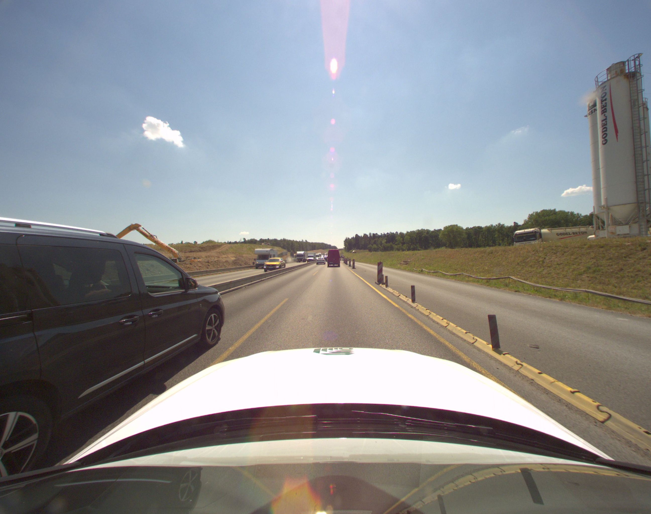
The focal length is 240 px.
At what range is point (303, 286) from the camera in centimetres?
1290

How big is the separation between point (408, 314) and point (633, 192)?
31.4 m

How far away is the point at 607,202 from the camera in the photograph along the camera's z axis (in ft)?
78.5

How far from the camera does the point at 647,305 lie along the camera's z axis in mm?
7832

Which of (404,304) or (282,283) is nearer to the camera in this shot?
(404,304)

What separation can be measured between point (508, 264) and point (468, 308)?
1340 centimetres

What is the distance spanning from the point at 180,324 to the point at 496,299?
937 cm

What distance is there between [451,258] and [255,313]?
24905mm

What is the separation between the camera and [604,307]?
7.23m

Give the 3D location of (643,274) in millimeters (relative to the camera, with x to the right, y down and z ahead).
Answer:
(12178, 735, 9454)

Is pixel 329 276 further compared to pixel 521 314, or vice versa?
pixel 329 276

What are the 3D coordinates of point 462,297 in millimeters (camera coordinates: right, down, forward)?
(4798, 1506, 8814)

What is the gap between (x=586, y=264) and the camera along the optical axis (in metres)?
12.0

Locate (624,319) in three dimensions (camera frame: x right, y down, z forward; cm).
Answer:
(684, 148, 566)

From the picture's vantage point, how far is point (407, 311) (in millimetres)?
6754

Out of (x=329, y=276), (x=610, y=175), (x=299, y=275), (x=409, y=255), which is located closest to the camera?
(x=329, y=276)

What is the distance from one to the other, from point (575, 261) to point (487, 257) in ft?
25.9

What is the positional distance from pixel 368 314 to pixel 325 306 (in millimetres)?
1567

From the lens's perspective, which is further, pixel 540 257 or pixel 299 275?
pixel 299 275

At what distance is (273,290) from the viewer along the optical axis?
1151 cm

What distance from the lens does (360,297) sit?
30.0 feet

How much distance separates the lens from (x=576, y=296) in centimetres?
867

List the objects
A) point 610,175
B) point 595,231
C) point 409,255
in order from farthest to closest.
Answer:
point 409,255 > point 595,231 > point 610,175
